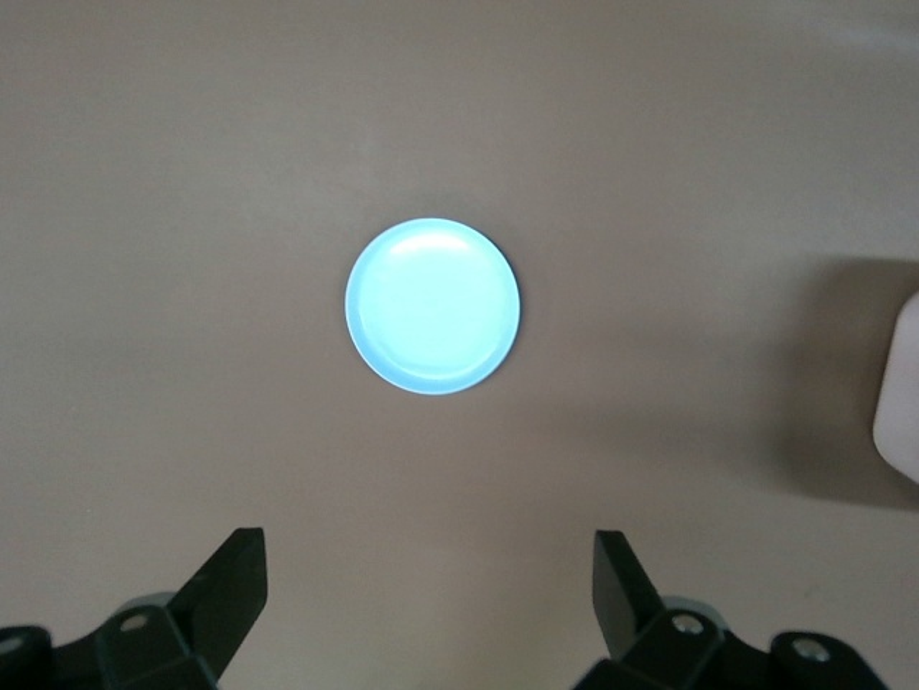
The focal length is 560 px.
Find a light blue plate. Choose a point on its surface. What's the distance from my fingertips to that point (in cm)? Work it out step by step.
Where the fingertips would meet: pixel (429, 561), depth ≈ 16.4 cm
Light blue plate: pixel (432, 298), depth ≈ 60.0 cm
Forward = object depth - fingertip depth = 60.0 - 16.4 = 43.6 cm
Right of the fingertips ≈ -2.3 cm
Down from the fingertips ≈ -11.9 cm
Total distance = √(forward² + right² + down²) = √(43.6² + (-2.3)² + (-11.9)²) = 45.3 cm
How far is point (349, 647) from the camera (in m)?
0.685
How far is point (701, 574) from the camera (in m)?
0.623
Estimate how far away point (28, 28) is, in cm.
60.5
